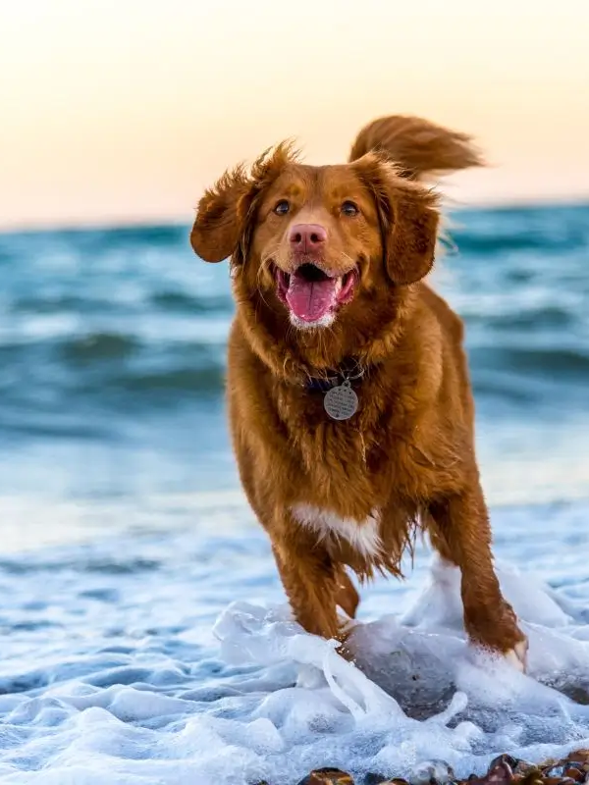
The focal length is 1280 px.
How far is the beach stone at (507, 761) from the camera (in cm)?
365.2
